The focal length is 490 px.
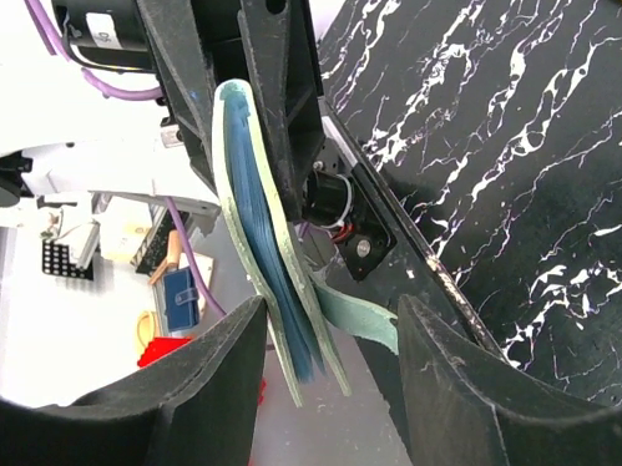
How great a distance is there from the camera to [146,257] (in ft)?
3.532

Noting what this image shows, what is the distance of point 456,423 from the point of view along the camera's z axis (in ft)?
0.256

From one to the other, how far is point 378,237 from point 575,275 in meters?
0.217

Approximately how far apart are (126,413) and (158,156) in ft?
1.389

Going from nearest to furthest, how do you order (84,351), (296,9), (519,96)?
1. (296,9)
2. (519,96)
3. (84,351)

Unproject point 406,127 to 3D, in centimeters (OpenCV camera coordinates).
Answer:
(10.5, -11.5, 53.1)

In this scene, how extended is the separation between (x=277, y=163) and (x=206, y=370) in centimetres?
9.0

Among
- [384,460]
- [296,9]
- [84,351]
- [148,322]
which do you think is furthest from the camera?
[148,322]

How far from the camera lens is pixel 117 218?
106.1 cm

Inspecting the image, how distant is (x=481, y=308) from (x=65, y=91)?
366 mm

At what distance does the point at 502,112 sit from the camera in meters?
0.434

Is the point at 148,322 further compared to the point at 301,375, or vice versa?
the point at 148,322

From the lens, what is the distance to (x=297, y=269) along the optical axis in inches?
5.40

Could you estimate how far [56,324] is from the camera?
8.076 ft

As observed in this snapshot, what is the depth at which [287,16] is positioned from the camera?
0.180 metres

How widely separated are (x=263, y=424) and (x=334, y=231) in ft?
0.919

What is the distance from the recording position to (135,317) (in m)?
2.723

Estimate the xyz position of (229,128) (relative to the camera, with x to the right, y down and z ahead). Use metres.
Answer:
(-0.025, -0.033, 0.156)

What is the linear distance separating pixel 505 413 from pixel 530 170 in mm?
383

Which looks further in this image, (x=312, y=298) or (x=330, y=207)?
(x=330, y=207)

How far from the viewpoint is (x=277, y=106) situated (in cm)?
16.9

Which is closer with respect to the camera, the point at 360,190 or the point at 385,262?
the point at 385,262

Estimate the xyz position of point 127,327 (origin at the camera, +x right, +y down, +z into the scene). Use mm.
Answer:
(-979, 505, 2656)
